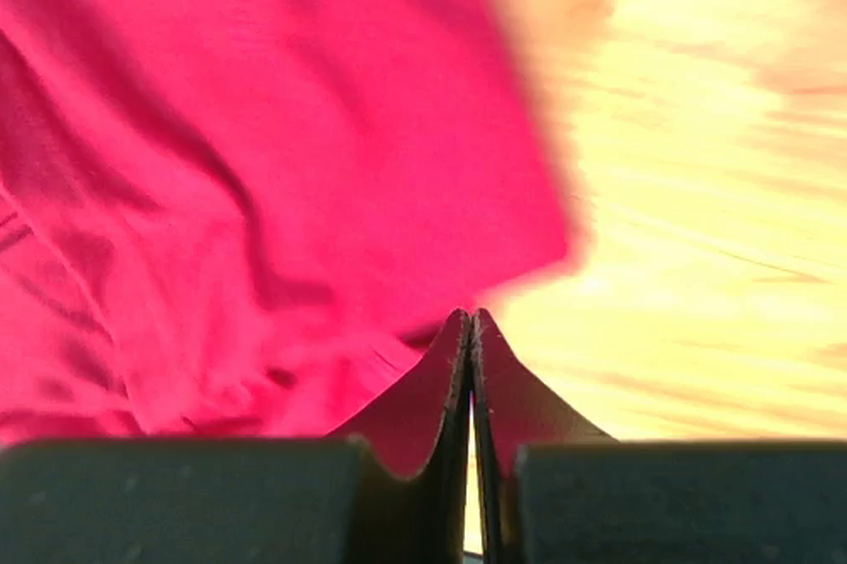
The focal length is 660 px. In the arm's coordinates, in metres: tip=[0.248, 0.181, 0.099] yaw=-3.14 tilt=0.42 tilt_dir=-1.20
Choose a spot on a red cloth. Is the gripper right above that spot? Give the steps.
Red cloth: at (241, 145)
Spot straight below the gripper: (513, 182)
Gap right in the image ≈ -0.099 m
Gap up in the image ≈ 0.009 m
Image right, in the arm's axes = (cos(yaw), sin(yaw)) = (cos(-3.14), sin(-3.14)) = (-1.000, -0.002)
Image up, in the arm's axes = (-sin(yaw), cos(yaw)) = (0.002, -1.000)
Move = gap right × image right + gap up × image up = -0.099 × (-1.000, -0.002) + 0.009 × (0.002, -1.000) = (0.099, -0.009) m
Goal = tip + move = (0.248, 0.181) + (0.099, -0.009) = (0.347, 0.172) m
Distance to move = √(0.099² + (-0.009)²) = 0.099 m
Lined up (within 0.02 m)? 0.099 ≥ 0.02, so no
